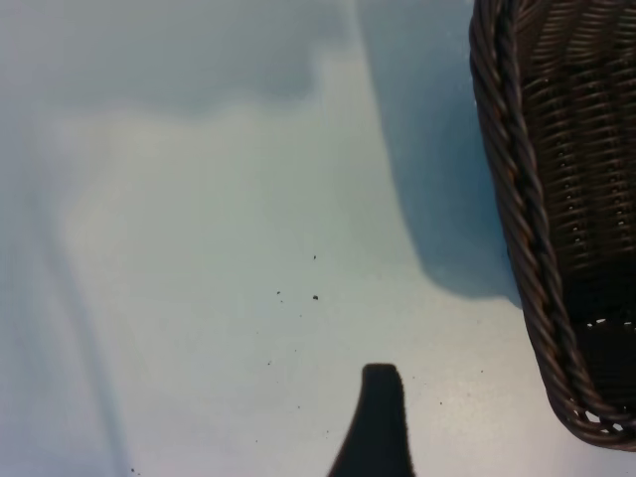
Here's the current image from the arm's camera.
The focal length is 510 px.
> Quick one: depth of the surface at 210,362? Reply in plain English.
Approximately 37 centimetres.
> The surface at 514,346 — depth? Reply in plain English.
Around 38 centimetres.
> how far away is the surface at 433,455 from the camera in this shot
Reply in plain English.
About 38 centimetres from the camera.
> Range to the surface at 175,282? Reply in plain English.
Depth: 36 centimetres.
